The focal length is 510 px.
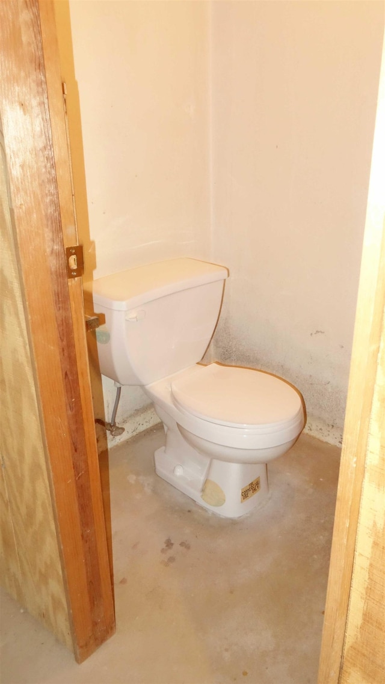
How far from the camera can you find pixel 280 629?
1401mm

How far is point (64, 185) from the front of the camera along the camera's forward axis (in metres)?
0.93

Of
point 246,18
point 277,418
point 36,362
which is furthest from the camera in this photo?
point 246,18

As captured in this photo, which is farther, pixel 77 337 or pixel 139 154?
pixel 139 154

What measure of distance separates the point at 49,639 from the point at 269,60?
199 cm

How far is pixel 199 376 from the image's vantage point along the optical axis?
1824 millimetres

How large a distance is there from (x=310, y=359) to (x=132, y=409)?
77cm

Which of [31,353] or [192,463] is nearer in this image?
[31,353]

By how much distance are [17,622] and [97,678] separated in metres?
0.29

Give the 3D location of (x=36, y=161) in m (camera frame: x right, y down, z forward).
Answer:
(-0.27, -0.32, 0.89)

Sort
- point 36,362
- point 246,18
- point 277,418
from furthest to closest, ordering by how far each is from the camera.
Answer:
point 246,18 → point 277,418 → point 36,362

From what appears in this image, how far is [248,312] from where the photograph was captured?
2.25 meters

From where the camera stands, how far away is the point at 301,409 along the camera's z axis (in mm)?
1652

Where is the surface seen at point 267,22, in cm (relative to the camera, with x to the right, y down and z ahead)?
(27, -113, 182)

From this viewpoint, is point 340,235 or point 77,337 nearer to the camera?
point 77,337

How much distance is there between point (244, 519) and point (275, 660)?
1.68 feet

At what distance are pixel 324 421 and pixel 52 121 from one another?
1655mm

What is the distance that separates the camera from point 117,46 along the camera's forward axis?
5.58 feet

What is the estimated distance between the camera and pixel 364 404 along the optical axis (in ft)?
2.01

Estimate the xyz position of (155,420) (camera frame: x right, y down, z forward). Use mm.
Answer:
(-168, 356, 2324)

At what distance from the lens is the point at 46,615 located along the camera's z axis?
4.41 feet

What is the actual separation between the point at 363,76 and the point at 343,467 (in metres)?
1.44

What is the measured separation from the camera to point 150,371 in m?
1.81
